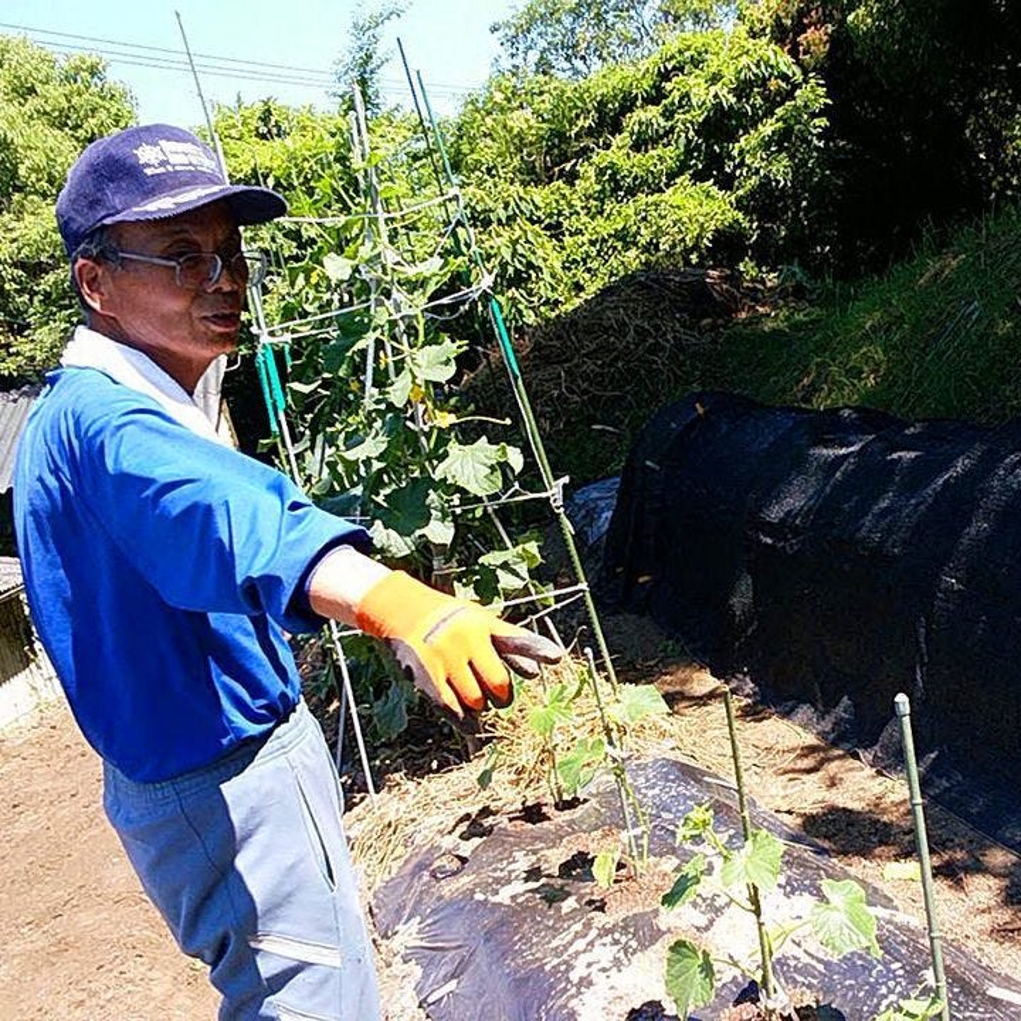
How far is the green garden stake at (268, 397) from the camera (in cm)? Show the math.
Endpoints: (260, 347), (278, 435)
Actual size ~ 31.0 cm
Apparent size = sqrt((278 - 260)**2 + (435 - 347)**2) = 90 px
Focal length ~ 1090 px
Distance = focal length * actual size / apparent size = 1090 * 31.0 / 90 = 375.4 cm
